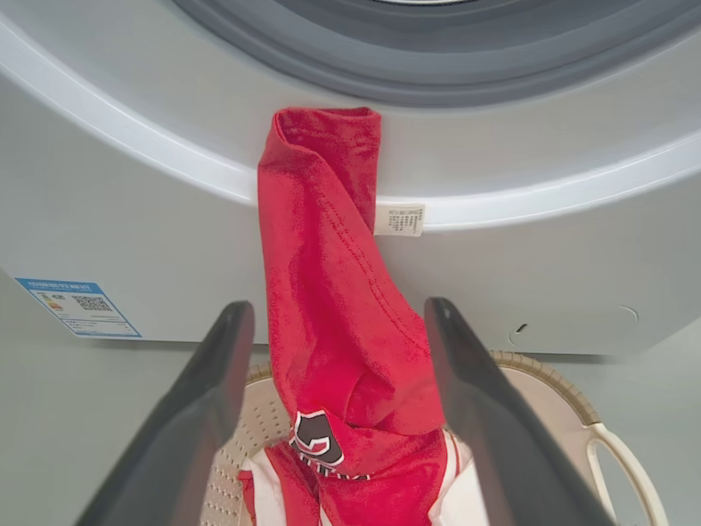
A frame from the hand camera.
Are the camera and the spot at (443, 28) less than 0.1 metres apart? Write 1 for yes and 0 for no.
0
In the actual world, the spot at (502, 79) is how far from the spot at (75, 92)? Answer in a sentence.
The segment joining the spot at (502, 79) and the spot at (75, 92) has a length of 0.200 metres.
What's the range from the camera to the spot at (502, 79)? Answer in a sentence.
The camera sees the spot at (502, 79) at a depth of 0.206 metres.
Tell me the distance from the viewpoint to the spot at (75, 92). Answer in a sentence.
The distance between the camera and the spot at (75, 92) comes out to 0.196 metres.
